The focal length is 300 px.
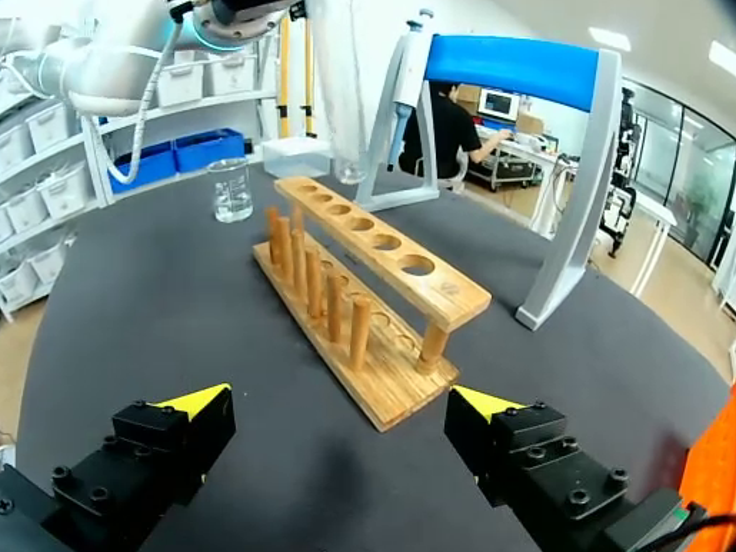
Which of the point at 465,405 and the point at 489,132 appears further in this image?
the point at 489,132

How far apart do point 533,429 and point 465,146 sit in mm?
1821

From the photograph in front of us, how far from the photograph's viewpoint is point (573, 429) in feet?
0.54

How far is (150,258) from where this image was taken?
1.042 ft

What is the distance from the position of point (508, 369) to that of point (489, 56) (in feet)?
1.02

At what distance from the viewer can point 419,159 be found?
170.8cm

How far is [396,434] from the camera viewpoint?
0.562 feet

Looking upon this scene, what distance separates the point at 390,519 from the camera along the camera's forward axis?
124 mm

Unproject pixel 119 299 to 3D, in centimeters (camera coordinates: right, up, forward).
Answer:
(-27.1, -2.4, 24.7)

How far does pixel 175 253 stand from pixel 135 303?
10.1 centimetres

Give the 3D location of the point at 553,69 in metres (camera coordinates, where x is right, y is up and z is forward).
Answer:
(0.181, 0.194, 0.194)

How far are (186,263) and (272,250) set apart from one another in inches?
4.96

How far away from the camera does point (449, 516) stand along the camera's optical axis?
4.91 inches

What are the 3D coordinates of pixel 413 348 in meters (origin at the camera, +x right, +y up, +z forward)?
(0.034, -0.053, 0.216)

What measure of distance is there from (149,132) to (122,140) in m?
0.22

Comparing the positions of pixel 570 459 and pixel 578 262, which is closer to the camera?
pixel 570 459

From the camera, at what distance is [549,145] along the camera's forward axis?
1508mm

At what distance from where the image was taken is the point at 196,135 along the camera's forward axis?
1.76m

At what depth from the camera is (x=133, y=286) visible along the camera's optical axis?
0.880ft

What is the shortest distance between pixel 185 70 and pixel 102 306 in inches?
61.30

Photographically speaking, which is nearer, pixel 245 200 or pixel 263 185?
pixel 245 200

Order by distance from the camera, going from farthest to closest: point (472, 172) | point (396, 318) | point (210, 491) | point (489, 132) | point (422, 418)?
point (472, 172), point (489, 132), point (396, 318), point (422, 418), point (210, 491)

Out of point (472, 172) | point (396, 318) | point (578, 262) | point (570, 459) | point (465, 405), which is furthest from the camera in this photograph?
point (472, 172)
